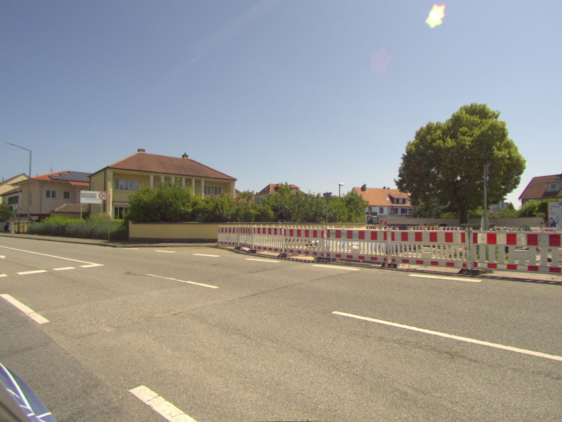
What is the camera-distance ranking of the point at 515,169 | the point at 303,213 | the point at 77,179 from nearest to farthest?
the point at 303,213
the point at 515,169
the point at 77,179

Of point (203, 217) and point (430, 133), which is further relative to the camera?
point (430, 133)

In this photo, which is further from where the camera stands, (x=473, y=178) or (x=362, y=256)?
(x=473, y=178)

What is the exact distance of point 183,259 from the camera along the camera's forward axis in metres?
12.5

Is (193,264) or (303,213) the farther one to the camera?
(303,213)

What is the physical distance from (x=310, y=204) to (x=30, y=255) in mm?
14465

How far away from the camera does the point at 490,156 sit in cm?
2935

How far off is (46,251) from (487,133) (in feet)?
107

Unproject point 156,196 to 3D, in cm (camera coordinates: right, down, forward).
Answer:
(-746, -82, 2134)

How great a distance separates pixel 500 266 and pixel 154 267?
9258 mm

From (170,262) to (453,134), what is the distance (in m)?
31.1

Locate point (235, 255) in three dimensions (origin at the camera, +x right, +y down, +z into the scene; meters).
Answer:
(-1.74, 1.68, 13.63)

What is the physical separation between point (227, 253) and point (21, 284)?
24.4ft

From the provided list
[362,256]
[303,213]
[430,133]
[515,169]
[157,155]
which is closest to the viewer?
[362,256]

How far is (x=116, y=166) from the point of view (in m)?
37.6

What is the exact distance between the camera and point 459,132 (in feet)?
111

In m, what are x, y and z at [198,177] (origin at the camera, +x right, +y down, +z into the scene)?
(-10.00, -4.02, 43.26)

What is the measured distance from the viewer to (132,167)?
38.8 metres

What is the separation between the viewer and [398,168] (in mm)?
38619

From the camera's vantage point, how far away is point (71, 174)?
5252 centimetres

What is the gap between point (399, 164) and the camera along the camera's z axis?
1413 inches

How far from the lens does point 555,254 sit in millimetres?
12543

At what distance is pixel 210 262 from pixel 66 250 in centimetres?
1008
